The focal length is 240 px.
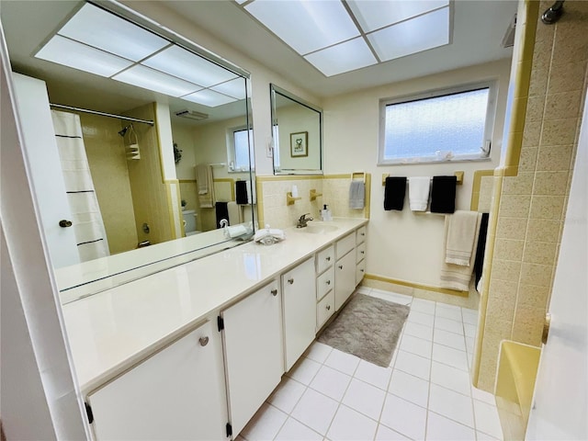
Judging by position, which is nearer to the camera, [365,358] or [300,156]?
[365,358]

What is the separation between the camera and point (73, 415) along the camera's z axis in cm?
34

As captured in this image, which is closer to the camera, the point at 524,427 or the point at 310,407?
the point at 524,427

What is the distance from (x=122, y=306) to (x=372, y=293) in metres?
2.35

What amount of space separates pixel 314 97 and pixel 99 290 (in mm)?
2536

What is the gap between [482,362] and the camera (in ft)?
4.57

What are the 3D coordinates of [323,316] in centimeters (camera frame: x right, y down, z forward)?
(23, 74, 182)

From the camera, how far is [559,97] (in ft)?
3.43

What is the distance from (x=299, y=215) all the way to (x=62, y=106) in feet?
6.09

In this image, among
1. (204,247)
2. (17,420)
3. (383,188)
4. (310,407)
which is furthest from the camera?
(383,188)

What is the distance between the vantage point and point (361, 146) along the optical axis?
2.58 metres

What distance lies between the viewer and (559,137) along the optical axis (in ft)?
3.48

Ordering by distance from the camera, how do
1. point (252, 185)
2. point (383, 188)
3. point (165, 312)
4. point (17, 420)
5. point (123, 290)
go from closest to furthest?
point (17, 420) < point (165, 312) < point (123, 290) < point (252, 185) < point (383, 188)

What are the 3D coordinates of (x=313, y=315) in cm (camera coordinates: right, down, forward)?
(14, 67, 166)

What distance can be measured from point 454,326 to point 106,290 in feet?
8.22

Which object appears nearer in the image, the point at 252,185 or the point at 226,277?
the point at 226,277

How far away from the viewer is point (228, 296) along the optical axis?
0.97 meters

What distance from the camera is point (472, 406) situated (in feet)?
4.35

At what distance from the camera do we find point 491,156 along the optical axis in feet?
6.71

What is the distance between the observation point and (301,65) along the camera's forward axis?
194 centimetres

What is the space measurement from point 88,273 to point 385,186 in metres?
2.43

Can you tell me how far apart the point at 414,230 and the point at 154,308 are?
2.38 m

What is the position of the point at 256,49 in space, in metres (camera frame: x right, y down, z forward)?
(-0.27, -1.23, 1.69)
